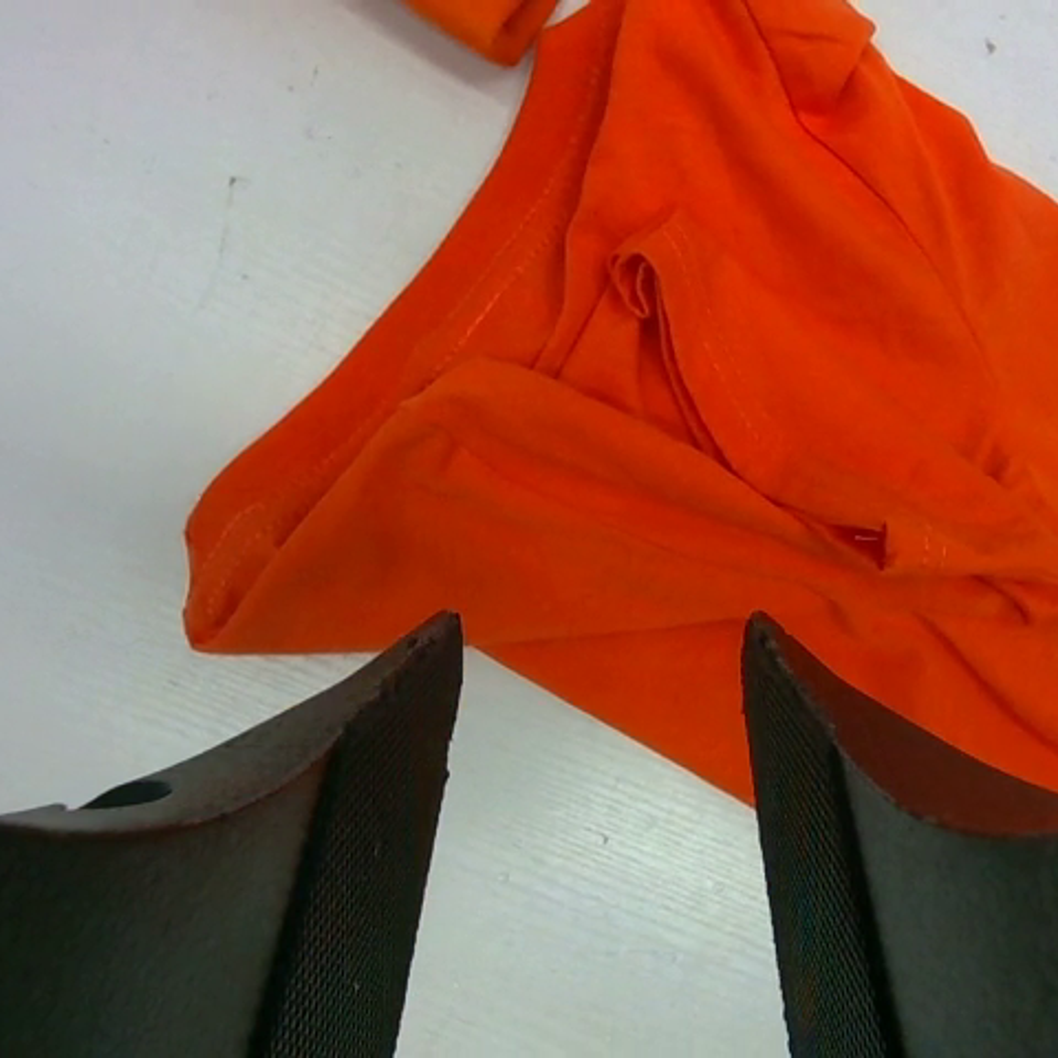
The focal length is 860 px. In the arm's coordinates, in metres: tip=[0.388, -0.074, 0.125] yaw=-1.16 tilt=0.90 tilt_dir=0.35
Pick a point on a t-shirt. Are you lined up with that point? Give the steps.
T-shirt: at (746, 347)
Spot straight below the gripper: (579, 640)
Offset right in the image ≈ 0.048 m
Offset up in the image ≈ 0.086 m
Image right, in the arm's axes = (cos(yaw), sin(yaw)) = (cos(-1.16), sin(-1.16)) = (0.399, -0.917)
Image up, in the arm's axes = (-sin(yaw), cos(yaw)) = (0.917, 0.399)
Move = offset right · image right + offset up · image up = 0.048 · (0.399, -0.917) + 0.086 · (0.917, 0.399) = (0.098, -0.010) m
Target = tip + move = (0.388, -0.074) + (0.098, -0.010) = (0.486, -0.084) m
Length of the move = √(0.098² + (-0.010)²) = 0.099 m
Lined up (within 0.02 m)? 0.099 ≥ 0.02, so no
